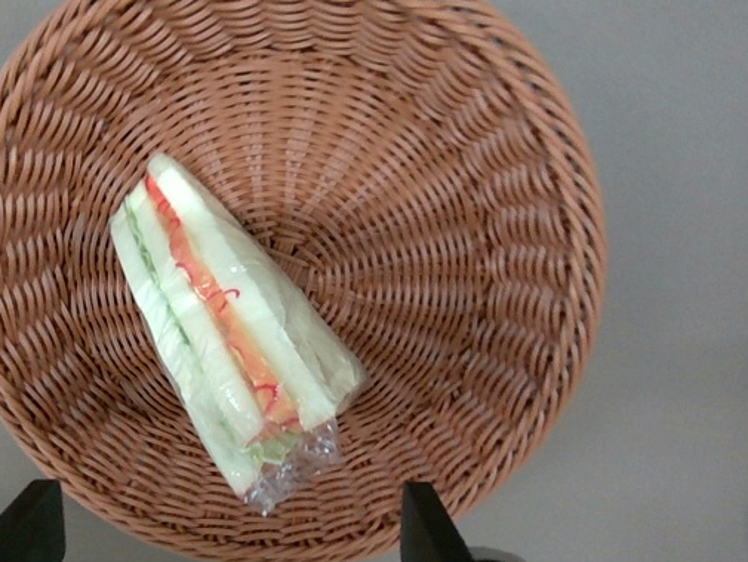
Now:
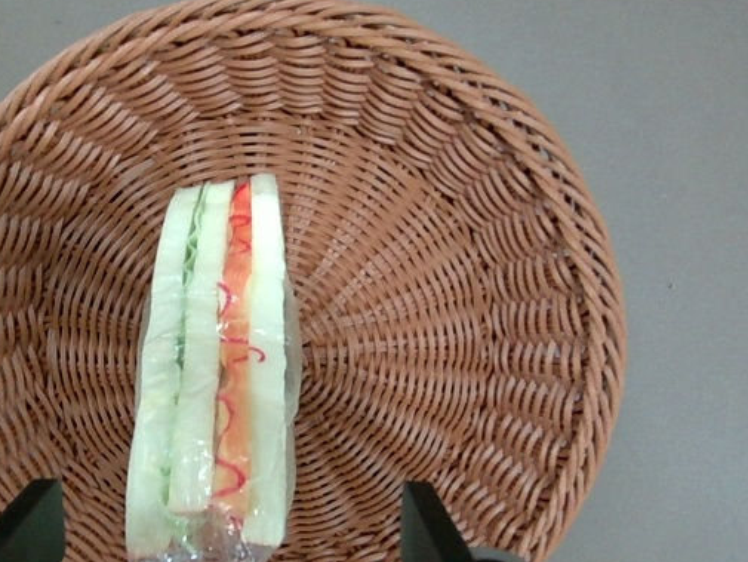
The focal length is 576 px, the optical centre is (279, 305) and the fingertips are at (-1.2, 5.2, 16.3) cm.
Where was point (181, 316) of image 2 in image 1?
[166, 308]
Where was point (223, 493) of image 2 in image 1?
[268, 409]
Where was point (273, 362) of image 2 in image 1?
[246, 290]
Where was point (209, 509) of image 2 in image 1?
[266, 427]
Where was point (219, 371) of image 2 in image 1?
[214, 326]
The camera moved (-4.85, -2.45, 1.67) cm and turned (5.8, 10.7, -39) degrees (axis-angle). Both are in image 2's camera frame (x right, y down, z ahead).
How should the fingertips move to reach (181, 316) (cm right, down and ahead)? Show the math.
Same point in image 1: (166, 308)
Lens distortion: small
With the camera's turn undone = (166, 308) rotated by (-5.8, -10.7, 39) degrees = (63, 251)
Parallax in x = 63 − 181 = -118 px
Pixels from centre = 63 − 279 = -216 px
Depth = (focal length × move right − pixels from centre × move ahead) / parallax = (576 × (-4.85) − (-216) × 1.67) / (-118) = (-2793.6 − (-360.72)) / (-118) = -2432.88 / (-118) = 20.6 cm
Right of the camera = (x − centre x) × depth / focal length = (181 − 279) × 20.6 / 576 = -3.5 cm
Down from the camera = (y − centre y) × depth / focal length = (316 − 305) × 20.6 / 576 = 0.4 cm
Offset = (right, down, depth) − fingertips = (-3.5, 0.4, 20.6) − (-1.2, 5.2, 16.3) = (-2.3, -4.8, 4.3) cm
Would the fingertips close on that exact spot? no
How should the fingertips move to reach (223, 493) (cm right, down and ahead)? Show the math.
Same point in image 1: (268, 409)
Lens distortion: small
With the camera's turn undone = (268, 409) rotated by (-5.8, -10.7, 39) degrees = (78, 402)
Parallax in x = 78 − 223 = -145 px
Pixels from centre = 78 − 279 = -201 px
Depth = (focal length × move right − pixels from centre × move ahead) / parallax = (576 × (-4.85) − (-201) × 1.67) / (-145) = (-2793.6 − (-335.67)) / (-145) = -2457.93 / (-145) = 17.0 cm
Right of the camera = (x − centre x) × depth / focal length = (223 − 279) × 17.0 / 576 = -1.7 cm
Down from the camera = (y − centre y) × depth / focal length = (493 − 305) × 17.0 / 576 = 5.5 cm
Offset = (right, down, depth) − fingertips = (-1.7, 5.5, 17.0) − (-1.2, 5.2, 16.3) = (-0.5, 0.3, 0.7) cm
Would the fingertips close on that exact spot? yes
